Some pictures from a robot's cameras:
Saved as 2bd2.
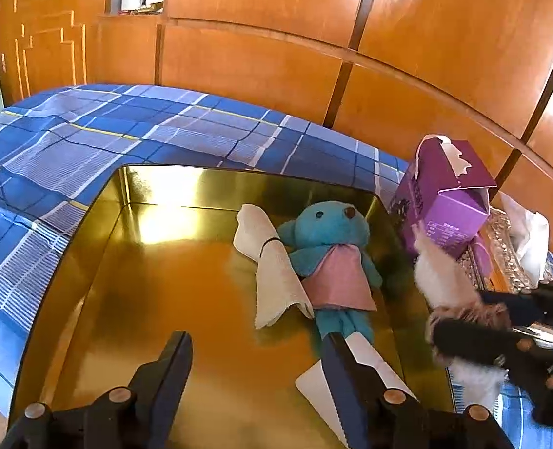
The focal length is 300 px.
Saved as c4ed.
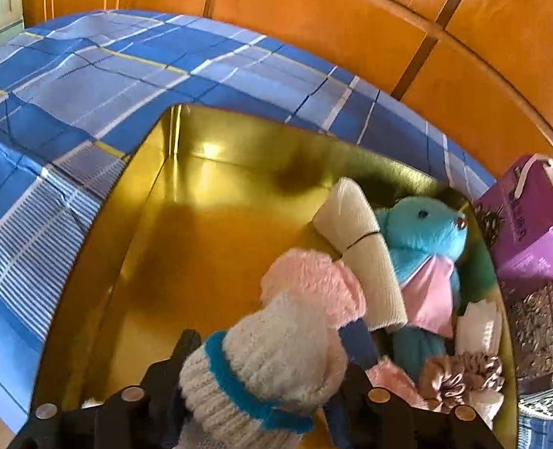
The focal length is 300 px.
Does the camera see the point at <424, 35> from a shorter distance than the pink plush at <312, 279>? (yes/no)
no

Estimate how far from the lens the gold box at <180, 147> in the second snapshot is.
230 mm

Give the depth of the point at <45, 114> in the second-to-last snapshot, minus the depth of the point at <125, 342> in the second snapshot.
289 mm

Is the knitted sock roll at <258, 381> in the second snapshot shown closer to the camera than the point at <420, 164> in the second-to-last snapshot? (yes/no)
yes

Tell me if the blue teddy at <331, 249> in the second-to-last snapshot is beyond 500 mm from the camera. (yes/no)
no

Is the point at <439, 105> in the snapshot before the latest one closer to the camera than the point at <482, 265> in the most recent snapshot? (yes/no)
no

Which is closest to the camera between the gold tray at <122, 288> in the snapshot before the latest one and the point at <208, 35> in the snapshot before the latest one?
the gold tray at <122, 288> in the snapshot before the latest one

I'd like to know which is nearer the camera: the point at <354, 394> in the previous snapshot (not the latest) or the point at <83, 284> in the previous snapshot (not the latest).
the point at <354, 394> in the previous snapshot (not the latest)

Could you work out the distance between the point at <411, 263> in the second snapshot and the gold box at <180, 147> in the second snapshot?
196 mm

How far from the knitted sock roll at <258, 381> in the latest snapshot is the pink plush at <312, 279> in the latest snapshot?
86 mm

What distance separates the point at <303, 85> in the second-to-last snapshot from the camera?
531 mm

